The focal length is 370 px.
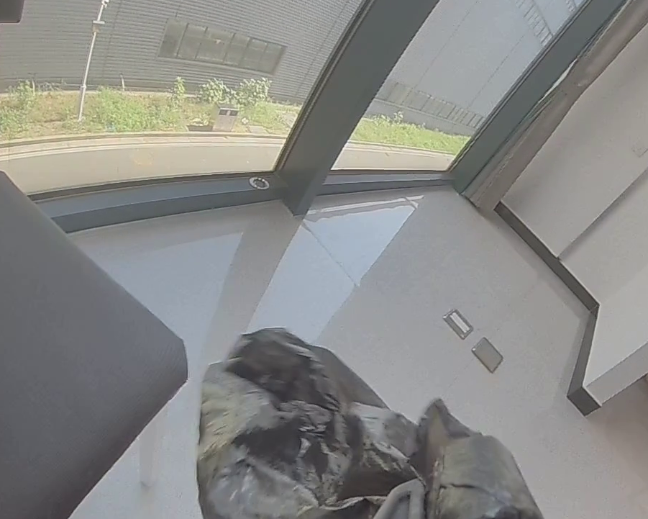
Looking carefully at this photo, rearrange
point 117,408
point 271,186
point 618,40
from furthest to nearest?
point 618,40 > point 271,186 > point 117,408

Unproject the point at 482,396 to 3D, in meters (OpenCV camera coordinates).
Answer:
(0.520, 0.465, 1.125)

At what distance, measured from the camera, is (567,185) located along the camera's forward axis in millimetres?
2184

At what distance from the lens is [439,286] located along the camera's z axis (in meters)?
1.483

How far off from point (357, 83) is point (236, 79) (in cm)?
35.0

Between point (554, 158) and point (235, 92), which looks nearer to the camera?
point (235, 92)

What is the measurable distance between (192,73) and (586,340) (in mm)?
2233

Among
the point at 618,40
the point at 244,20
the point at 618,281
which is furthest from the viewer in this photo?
the point at 618,281

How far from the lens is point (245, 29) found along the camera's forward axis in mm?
891

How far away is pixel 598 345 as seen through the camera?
153.3cm

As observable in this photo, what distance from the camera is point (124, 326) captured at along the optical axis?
1.101ft

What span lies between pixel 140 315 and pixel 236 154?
0.963 meters

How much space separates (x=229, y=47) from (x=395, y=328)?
0.950 metres

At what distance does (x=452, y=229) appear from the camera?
195.1 cm

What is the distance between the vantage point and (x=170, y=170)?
110.7 centimetres

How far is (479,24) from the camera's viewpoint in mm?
1367

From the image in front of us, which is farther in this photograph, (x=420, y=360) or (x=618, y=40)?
(x=618, y=40)

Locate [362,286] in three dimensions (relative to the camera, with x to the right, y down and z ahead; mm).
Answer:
(127, 90, 1262)

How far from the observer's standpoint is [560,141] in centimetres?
215.4

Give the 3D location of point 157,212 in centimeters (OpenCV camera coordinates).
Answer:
(-47.7, -13.4, 105.3)

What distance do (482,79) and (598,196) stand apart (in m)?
1.180

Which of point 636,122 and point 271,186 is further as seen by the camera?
point 636,122

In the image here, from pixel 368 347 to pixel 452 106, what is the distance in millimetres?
1404
